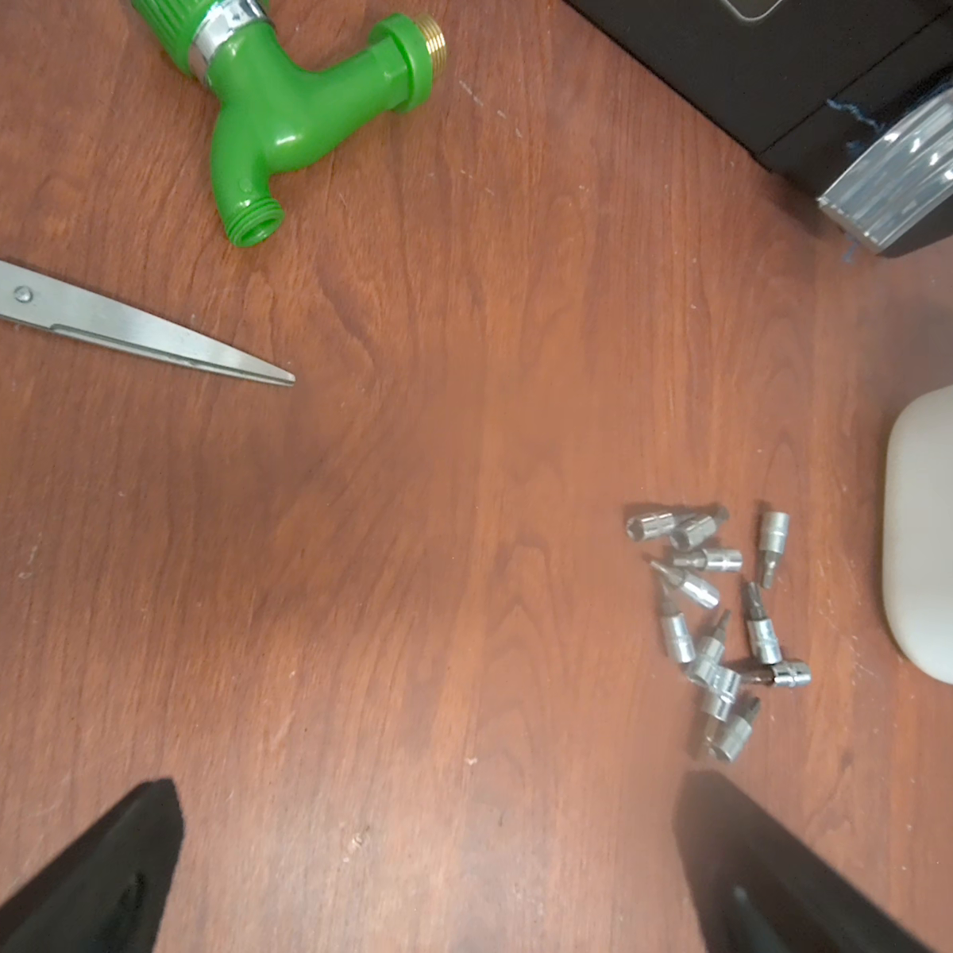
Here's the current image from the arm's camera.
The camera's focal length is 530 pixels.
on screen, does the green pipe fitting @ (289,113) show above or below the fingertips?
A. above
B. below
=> A.
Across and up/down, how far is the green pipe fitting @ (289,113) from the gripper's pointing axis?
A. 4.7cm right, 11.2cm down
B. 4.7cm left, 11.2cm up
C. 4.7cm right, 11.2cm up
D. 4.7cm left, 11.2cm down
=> B.
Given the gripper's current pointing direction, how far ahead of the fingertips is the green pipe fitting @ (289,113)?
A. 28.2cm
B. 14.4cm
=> B.
